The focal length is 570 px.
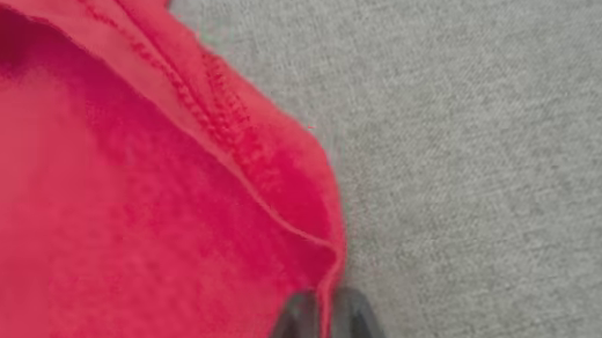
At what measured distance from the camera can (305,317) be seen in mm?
91

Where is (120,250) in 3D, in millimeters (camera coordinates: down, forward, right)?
(17, 116, -37)

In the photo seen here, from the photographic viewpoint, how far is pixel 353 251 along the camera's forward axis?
10.9 cm

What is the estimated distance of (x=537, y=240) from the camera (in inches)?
4.13

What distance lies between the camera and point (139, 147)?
0.130 meters

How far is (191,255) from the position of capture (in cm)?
11.3

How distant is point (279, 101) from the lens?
0.138 metres

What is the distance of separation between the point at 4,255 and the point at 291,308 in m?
0.064

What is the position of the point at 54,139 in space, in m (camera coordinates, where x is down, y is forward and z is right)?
(-0.006, 0.135, -0.056)

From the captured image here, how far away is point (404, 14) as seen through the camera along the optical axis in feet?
0.504

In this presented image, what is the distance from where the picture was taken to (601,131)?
119 millimetres

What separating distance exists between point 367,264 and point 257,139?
0.037 meters

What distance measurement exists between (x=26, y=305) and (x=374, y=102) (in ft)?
0.281

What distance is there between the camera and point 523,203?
0.363ft

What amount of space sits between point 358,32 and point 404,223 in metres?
0.061

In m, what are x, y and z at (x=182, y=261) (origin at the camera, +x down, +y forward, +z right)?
(0.019, 0.113, -0.024)
